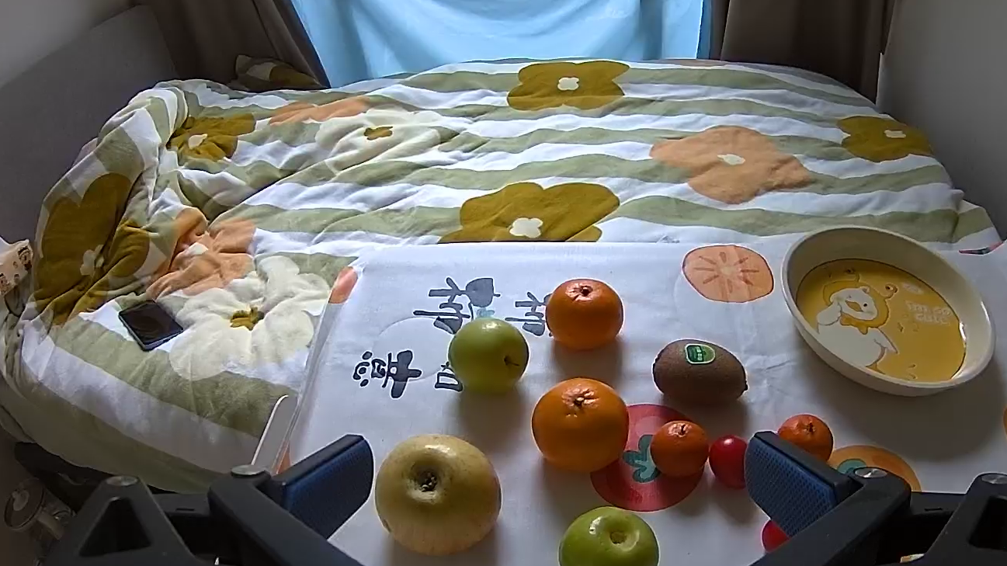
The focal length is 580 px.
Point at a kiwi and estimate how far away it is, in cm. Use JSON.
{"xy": [699, 369], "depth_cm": 37.4}
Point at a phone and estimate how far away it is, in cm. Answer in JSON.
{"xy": [151, 323], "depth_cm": 75.3}
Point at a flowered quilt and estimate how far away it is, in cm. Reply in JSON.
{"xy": [491, 158], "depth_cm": 105.4}
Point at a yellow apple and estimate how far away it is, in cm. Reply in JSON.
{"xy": [439, 494], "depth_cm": 29.2}
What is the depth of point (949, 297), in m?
0.441
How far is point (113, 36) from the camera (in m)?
1.082
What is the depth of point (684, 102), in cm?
117.1
